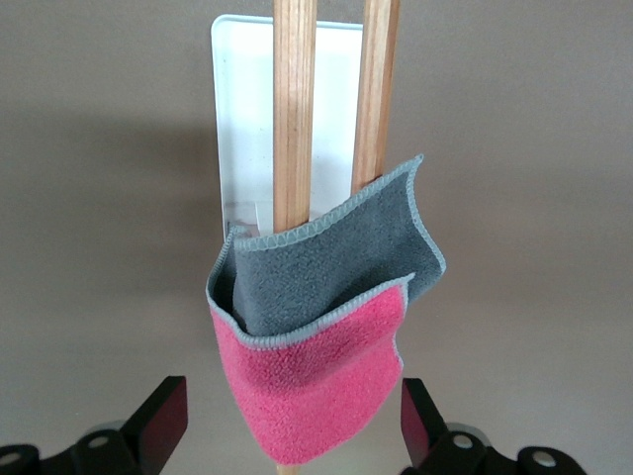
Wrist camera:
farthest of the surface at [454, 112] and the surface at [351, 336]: The surface at [454, 112]
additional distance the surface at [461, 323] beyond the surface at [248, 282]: 20.6 cm
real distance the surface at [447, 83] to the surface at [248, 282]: 20.8 cm
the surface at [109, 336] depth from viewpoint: 30.1 cm
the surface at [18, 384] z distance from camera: 30.3 cm
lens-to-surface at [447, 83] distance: 27.1 cm
